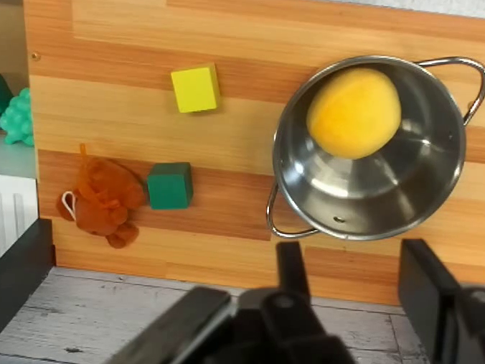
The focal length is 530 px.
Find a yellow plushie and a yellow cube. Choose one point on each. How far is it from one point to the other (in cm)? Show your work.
Yellow plushie: at (354, 111), depth ~ 35.2 cm
Yellow cube: at (194, 80), depth ~ 37.5 cm
Difference across the image ~ 11.3 cm
Depth difference = 37.5 - 35.2 = 2.3 cm
Distance = sqrt(difference across the image**2 + depth difference**2) = sqrt(11.3**2 + 2.3**2) = 11.5 cm
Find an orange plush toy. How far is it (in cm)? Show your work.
Location: (108, 194)
Opposite edges: (87, 231), (122, 166)
Size in pixels = sqrt((122 - 87)**2 + (231 - 166)**2) = 74 px
Actual size ~ 6.1 cm
Depth = focal length * actual size / size in pixels = 530 * 6.1 / 74 = 43.7 cm
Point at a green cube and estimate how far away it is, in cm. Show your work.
Location: (169, 181)
Opposite edges: (168, 163), (171, 209)
Size in pixels = sqrt((171 - 168)**2 + (209 - 163)**2) = 46 px
Actual size ~ 3.7 cm
Depth = focal length * actual size / size in pixels = 530 * 3.7 / 46 = 42.6 cm
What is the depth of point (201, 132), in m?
0.421
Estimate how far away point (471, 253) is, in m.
0.458
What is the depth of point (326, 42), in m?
0.389
